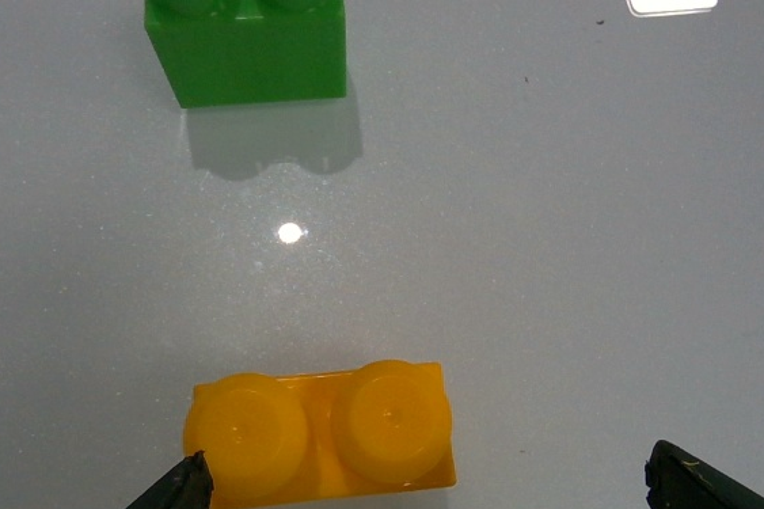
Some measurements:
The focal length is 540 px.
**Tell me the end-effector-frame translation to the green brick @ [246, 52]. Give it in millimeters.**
49 millimeters left, then 61 millimeters up, then 127 millimeters forward

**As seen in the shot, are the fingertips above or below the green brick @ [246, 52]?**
below

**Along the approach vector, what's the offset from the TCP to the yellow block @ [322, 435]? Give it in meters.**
0.017 meters

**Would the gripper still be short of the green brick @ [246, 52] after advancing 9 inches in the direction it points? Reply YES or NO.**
NO

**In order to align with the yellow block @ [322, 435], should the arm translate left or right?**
left

